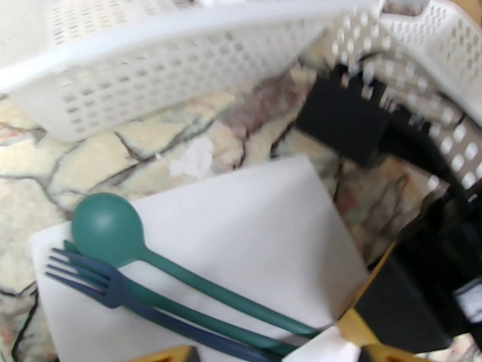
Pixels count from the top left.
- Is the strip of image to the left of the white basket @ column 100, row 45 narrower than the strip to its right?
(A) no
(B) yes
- (B) yes
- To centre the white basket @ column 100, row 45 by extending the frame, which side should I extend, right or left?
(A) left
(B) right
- (A) left
